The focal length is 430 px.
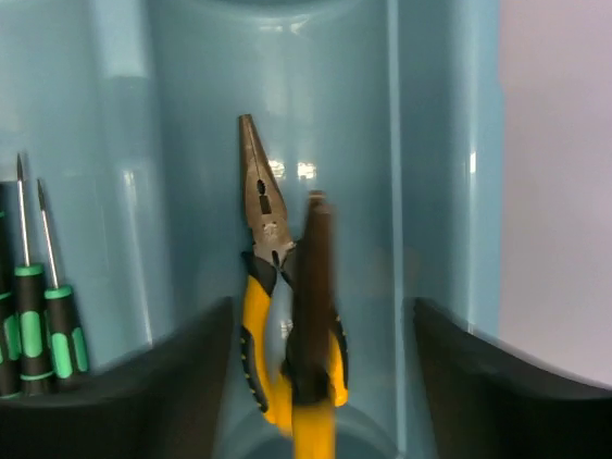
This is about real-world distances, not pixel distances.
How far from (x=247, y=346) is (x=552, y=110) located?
20.1 cm

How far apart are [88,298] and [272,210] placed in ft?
0.30

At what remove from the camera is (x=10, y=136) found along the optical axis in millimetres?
180

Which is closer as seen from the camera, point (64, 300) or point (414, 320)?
point (414, 320)

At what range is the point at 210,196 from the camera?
0.21m

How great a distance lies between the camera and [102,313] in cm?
19.9

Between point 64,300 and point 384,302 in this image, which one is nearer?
point 64,300

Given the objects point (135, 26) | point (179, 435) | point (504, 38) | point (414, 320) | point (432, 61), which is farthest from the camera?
point (504, 38)

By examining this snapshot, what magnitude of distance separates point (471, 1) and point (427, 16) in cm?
2.4

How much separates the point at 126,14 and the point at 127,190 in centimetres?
6.3

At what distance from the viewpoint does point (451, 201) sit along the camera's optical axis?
186 mm

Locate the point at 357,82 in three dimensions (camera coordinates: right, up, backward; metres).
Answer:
(0.026, 0.073, -0.213)

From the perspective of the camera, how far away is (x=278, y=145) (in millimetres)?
215

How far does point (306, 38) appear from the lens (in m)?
0.21

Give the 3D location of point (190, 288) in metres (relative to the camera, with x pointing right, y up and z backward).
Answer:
(-0.052, -0.027, -0.196)

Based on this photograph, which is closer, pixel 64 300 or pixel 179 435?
pixel 179 435

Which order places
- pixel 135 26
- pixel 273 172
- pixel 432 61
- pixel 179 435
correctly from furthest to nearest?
pixel 273 172, pixel 432 61, pixel 135 26, pixel 179 435

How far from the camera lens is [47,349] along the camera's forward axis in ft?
0.64

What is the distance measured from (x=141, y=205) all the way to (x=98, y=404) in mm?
114

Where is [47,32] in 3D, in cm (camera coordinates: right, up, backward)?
(-10.4, 8.0, -17.8)

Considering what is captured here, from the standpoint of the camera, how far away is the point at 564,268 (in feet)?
0.76

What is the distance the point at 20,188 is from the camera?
0.600 ft

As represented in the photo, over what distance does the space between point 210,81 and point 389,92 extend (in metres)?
0.09
